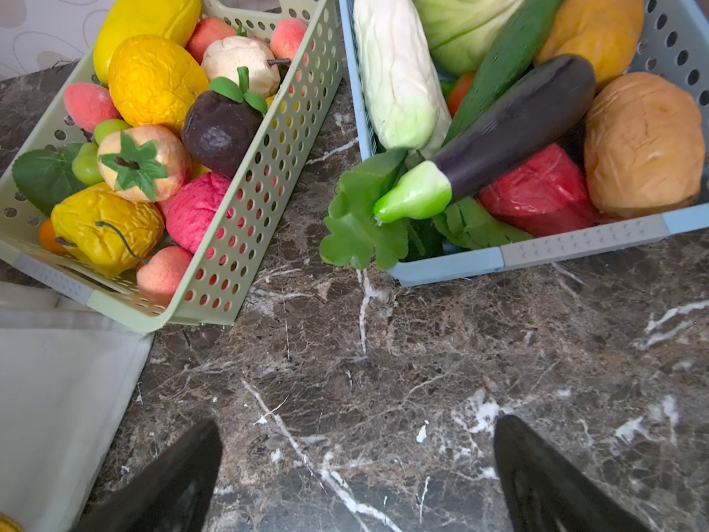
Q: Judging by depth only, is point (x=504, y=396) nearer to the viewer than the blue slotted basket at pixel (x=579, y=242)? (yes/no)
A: No.
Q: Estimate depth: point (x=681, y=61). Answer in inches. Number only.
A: 7.2
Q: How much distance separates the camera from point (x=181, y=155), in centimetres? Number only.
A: 22.9
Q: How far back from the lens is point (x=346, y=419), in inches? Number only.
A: 9.1
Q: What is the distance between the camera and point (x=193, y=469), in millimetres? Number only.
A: 81
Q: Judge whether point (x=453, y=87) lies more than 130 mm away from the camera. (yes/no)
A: Yes.
